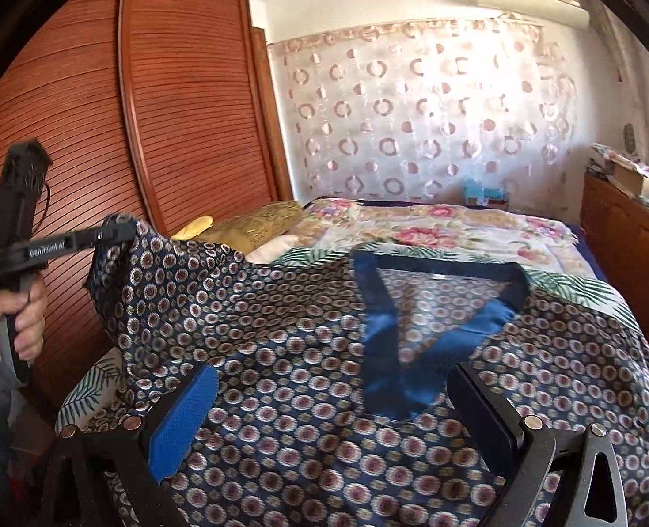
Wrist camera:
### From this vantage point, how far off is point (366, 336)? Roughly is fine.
About 249 millimetres.

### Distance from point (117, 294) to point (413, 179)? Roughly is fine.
About 2014 millimetres.

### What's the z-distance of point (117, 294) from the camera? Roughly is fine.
About 215 millimetres.

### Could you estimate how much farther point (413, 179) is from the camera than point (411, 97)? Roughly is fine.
About 291 millimetres.

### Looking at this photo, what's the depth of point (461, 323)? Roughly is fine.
About 241 millimetres.

